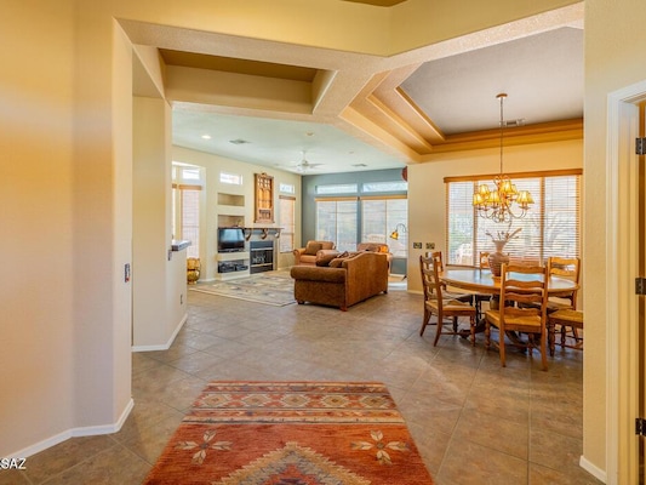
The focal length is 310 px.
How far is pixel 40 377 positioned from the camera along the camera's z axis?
1.86m

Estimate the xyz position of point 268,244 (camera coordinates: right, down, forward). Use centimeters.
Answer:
(-180, 6, 993)

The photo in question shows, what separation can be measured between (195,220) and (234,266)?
1.67 meters

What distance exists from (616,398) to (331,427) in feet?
5.34

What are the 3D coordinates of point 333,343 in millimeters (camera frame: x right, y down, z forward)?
(125, 1241, 3751)

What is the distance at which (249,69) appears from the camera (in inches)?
140

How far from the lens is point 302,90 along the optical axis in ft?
12.9

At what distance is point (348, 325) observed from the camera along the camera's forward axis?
448 centimetres

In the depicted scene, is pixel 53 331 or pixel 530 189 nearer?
pixel 53 331

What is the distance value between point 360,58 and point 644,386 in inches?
115

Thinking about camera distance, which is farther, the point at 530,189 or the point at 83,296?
the point at 530,189

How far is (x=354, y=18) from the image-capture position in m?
2.57

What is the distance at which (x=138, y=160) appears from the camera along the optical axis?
3306 mm

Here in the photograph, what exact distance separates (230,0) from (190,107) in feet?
5.43

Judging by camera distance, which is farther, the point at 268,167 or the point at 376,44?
the point at 268,167

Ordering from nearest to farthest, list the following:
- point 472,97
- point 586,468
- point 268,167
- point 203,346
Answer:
point 586,468 → point 203,346 → point 472,97 → point 268,167

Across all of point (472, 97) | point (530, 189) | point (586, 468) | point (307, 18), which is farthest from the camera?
point (530, 189)

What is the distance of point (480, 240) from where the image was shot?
6219mm

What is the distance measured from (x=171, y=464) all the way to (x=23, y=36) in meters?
2.66

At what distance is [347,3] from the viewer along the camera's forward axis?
254cm

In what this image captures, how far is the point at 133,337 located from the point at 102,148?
2.32m

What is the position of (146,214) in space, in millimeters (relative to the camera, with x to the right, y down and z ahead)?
(-1945, -311, 3297)

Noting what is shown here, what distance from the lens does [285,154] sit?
8007 millimetres
